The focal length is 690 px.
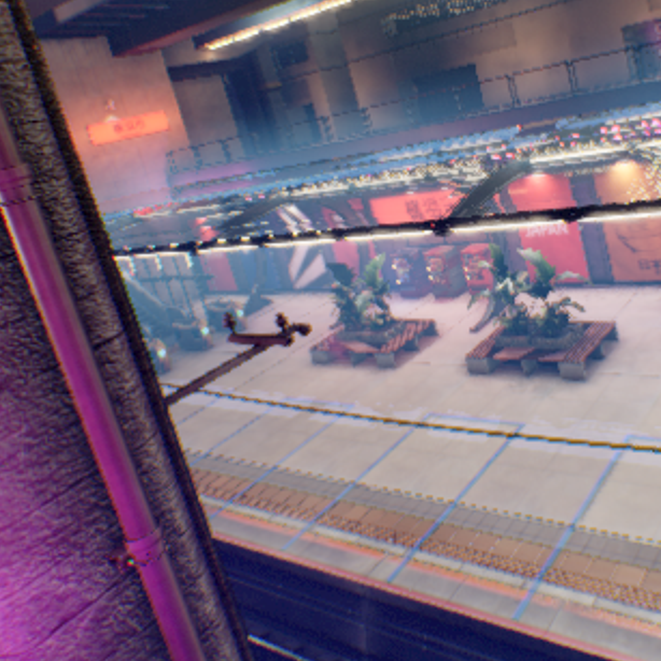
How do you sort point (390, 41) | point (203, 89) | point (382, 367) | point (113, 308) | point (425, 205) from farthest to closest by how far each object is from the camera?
1. point (390, 41)
2. point (203, 89)
3. point (425, 205)
4. point (382, 367)
5. point (113, 308)

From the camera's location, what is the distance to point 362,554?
50.1 feet

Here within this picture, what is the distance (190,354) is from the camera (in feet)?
106

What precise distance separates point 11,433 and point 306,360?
2196 cm

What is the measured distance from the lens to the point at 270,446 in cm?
2123

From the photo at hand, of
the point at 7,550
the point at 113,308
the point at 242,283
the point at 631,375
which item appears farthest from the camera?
the point at 242,283

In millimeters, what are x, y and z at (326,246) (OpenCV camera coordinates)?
(-28, -4245, 34001)

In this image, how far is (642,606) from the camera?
11.3m

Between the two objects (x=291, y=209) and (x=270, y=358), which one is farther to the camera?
(x=291, y=209)

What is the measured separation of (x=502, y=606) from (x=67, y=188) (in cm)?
1051

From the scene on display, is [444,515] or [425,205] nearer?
[444,515]

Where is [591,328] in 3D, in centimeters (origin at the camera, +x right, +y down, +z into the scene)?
(789, -6, 2001)

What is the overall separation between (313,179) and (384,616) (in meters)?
10.6

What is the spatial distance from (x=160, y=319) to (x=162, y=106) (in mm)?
12334

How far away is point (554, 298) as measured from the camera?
2494cm

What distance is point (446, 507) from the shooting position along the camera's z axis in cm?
1565

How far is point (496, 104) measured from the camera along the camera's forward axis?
46560 mm

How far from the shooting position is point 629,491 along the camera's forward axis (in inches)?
543

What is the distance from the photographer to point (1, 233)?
4881mm

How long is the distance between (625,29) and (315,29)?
27149 millimetres

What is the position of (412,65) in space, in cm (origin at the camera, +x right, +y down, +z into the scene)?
(623, -2045, 5045)

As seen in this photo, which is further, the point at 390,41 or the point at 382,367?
the point at 390,41

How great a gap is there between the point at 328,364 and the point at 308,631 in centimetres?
1109
